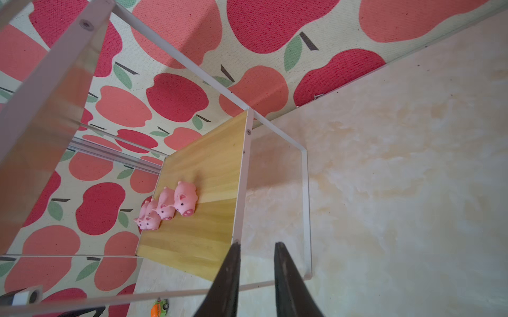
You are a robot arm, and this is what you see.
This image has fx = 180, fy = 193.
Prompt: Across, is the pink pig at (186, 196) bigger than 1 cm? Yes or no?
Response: yes

